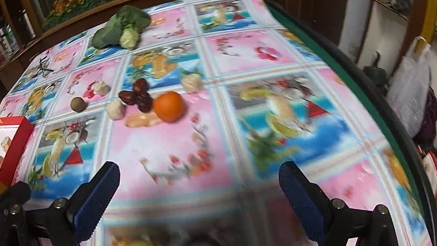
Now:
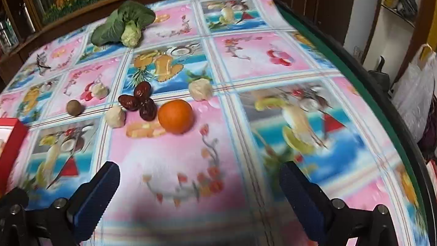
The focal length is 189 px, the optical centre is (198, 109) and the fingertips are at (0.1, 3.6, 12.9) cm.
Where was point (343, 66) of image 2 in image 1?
[329, 59]
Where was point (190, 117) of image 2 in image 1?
[182, 107]
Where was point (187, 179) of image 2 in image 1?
[179, 161]
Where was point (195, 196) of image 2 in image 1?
[186, 175]
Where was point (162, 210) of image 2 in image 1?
[157, 188]
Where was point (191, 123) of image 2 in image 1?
[183, 112]
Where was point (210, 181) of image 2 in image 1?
[200, 161]
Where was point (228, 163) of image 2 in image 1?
[215, 146]
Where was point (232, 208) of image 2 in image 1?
[219, 185]
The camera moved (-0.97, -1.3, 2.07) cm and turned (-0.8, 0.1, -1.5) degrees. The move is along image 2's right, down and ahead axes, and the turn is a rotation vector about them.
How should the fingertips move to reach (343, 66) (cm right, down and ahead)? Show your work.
Same point in image 1: (329, 59)
Lens distortion: too large to triangulate
Estimated depth ≈ 22.3 cm
Right of the camera ≈ 22.4 cm
Down from the camera ≈ -6.7 cm
Offset = (right, down, depth) − fingertips = (22.4, -6.7, 22.3) − (0.1, 3.6, 12.9) = (22.3, -10.3, 9.4) cm
Would the fingertips close on that exact spot? no
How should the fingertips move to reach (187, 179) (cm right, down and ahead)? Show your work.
Same point in image 1: (179, 161)
Lens distortion: too large to triangulate
Estimated depth ≈ 14.5 cm
Right of the camera ≈ -0.9 cm
Down from the camera ≈ 5.6 cm
Offset = (right, down, depth) − fingertips = (-0.9, 5.6, 14.5) − (0.1, 3.6, 12.9) = (-1.0, 2.0, 1.6) cm
Would the fingertips close on that exact spot? no
